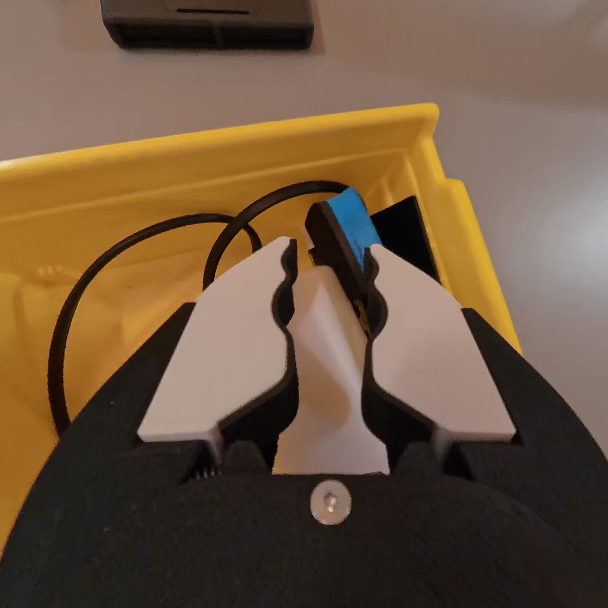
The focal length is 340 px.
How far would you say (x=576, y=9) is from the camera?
25.8 centimetres

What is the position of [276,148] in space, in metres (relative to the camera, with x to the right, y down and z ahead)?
(-0.010, -0.062, 0.129)

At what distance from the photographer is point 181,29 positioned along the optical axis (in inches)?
8.13

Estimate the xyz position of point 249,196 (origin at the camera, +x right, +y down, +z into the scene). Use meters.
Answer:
(-0.025, -0.052, 0.160)

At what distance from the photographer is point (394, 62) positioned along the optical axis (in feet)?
0.778

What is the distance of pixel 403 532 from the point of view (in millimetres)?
49

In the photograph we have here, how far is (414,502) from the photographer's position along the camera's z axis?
52 mm

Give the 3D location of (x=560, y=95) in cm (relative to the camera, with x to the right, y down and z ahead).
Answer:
(21.8, -17.8, 25.1)

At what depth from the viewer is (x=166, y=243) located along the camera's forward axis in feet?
0.611

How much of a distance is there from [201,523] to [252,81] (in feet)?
0.834

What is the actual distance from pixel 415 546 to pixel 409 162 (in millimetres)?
143

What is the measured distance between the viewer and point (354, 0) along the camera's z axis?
23.6 centimetres

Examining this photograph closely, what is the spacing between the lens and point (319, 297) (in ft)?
0.503

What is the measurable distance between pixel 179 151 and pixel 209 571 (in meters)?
0.115

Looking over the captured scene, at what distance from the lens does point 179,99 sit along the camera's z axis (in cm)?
21.9

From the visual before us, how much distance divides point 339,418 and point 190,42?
248 mm
